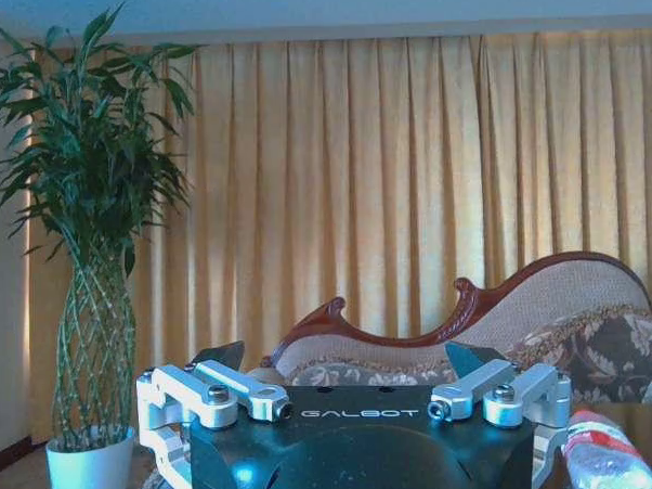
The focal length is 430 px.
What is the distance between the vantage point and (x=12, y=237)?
2.35 m

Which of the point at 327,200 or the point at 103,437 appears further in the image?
the point at 327,200

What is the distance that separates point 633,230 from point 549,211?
0.47m

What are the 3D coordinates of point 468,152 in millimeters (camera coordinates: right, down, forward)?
(806, -521, 2416)

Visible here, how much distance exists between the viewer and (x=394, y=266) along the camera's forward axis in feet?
7.91

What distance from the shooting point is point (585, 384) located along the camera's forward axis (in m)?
1.53

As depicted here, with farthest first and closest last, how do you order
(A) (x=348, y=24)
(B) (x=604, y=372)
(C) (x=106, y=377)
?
1. (A) (x=348, y=24)
2. (C) (x=106, y=377)
3. (B) (x=604, y=372)

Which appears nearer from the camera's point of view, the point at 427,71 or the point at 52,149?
the point at 52,149

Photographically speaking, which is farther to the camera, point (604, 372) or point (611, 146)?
point (611, 146)

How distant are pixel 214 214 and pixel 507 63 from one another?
75.21 inches

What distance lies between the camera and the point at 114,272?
183.1 cm

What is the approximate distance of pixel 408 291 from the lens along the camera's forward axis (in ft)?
7.88

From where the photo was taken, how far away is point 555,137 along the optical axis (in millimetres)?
2458

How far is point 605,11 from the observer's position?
2166 mm

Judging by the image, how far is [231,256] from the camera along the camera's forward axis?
2.46 metres

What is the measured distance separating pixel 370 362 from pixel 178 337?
50.09 inches

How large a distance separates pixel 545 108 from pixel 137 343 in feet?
8.91

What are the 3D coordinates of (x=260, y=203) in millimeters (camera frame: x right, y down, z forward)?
(-377, -237, 2464)

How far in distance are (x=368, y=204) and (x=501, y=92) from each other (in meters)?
1.01

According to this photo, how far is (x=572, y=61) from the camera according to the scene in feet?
8.13

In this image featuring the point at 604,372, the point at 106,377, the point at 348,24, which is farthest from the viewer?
the point at 348,24

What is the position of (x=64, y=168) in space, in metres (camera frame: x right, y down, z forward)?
(-1.021, -0.296, 1.654)

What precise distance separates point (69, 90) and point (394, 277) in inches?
70.18
